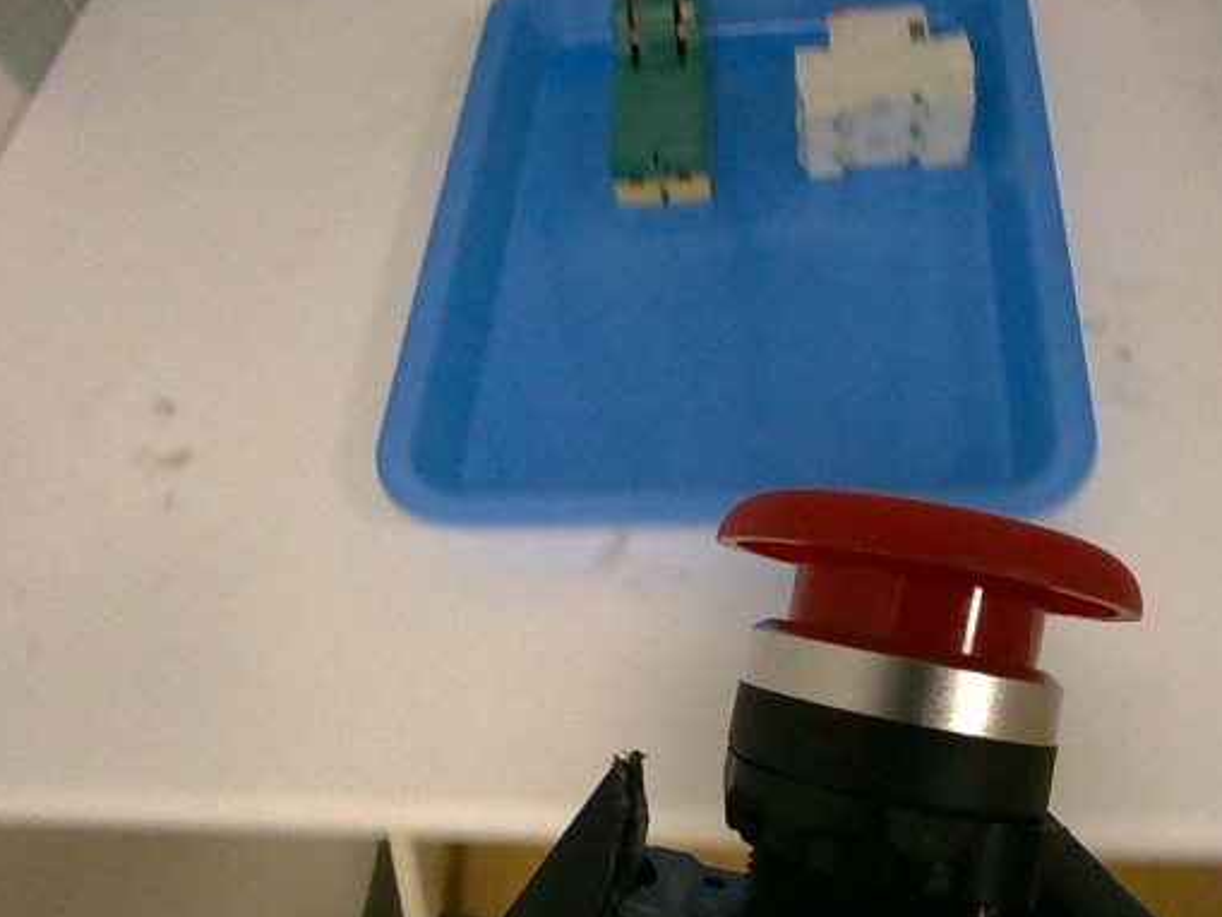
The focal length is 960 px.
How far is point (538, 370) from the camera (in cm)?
41.4
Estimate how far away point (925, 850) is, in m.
0.075
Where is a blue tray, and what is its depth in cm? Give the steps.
Pixel: (743, 423)
Endpoints: (428, 252), (1067, 252)
Size in the image = 1067 - 428 = 639 px
True size ~ 26.7 cm
Depth = focal length * true size / size in the image = 960 * 26.7 / 639 = 40.1 cm
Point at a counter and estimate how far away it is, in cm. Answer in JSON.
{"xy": [190, 579], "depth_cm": 38.6}
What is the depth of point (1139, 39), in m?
0.473
